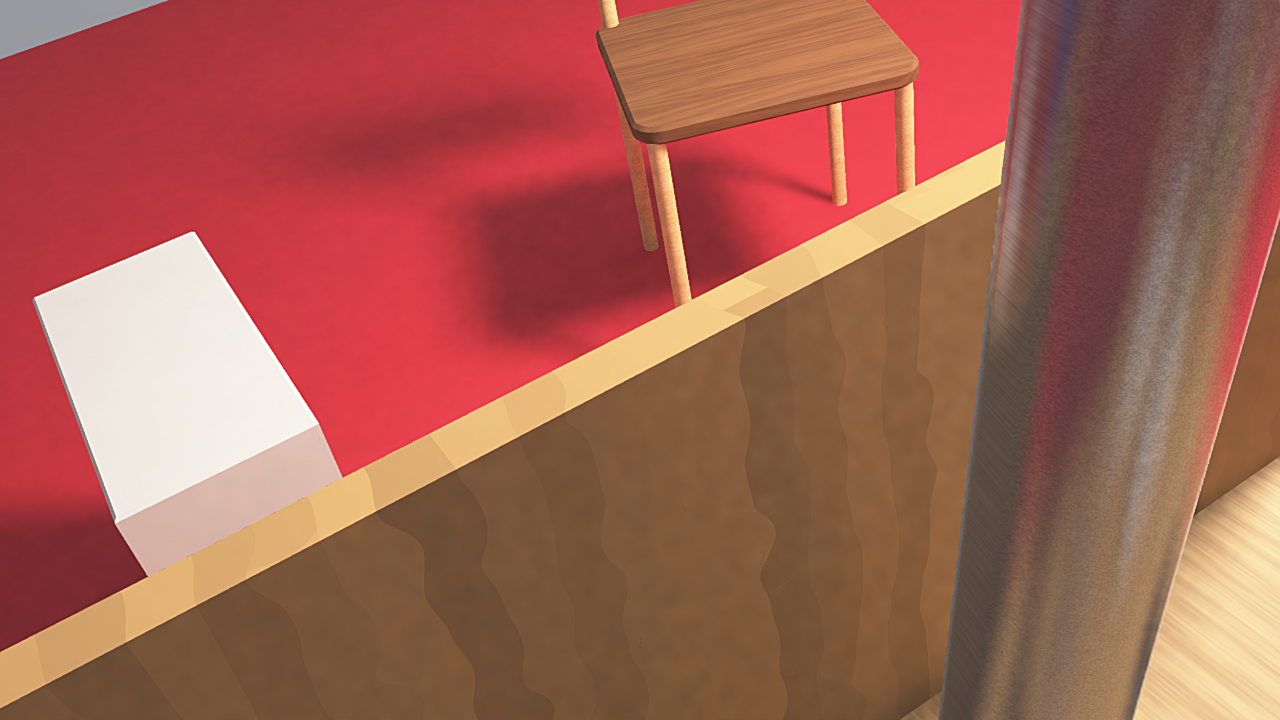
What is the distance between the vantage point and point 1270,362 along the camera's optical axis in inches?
23.55

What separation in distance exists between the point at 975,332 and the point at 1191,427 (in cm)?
22.3

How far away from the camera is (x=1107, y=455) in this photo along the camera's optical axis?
23.5 centimetres

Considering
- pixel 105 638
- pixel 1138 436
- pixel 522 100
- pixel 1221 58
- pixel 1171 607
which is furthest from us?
pixel 522 100

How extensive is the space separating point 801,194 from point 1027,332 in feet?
7.242

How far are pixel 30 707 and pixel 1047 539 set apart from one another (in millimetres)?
256

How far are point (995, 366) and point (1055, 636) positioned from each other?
70mm

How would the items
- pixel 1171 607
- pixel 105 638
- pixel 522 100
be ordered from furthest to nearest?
pixel 522 100, pixel 1171 607, pixel 105 638

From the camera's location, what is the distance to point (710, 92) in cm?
180.1

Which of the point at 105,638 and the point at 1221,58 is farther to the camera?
the point at 105,638

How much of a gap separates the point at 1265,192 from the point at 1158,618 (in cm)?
11.5

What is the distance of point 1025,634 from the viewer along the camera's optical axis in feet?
0.903

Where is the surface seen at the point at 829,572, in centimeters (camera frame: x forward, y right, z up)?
(47.9, 7.6, -8.5)

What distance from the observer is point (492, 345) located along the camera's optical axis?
85.56 inches

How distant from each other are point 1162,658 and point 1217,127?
0.454 meters

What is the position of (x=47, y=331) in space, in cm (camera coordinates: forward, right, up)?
(146.9, -72.3, 3.5)

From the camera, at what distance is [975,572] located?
281 millimetres

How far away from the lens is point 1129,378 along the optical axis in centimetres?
22.2

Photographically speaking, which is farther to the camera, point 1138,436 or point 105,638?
point 105,638

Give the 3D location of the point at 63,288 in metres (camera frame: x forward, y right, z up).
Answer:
(1.543, -0.739, 0.092)

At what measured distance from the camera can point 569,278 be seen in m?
2.300

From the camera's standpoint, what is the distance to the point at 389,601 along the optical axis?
0.361 metres

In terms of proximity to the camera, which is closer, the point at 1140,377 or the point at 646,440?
the point at 1140,377
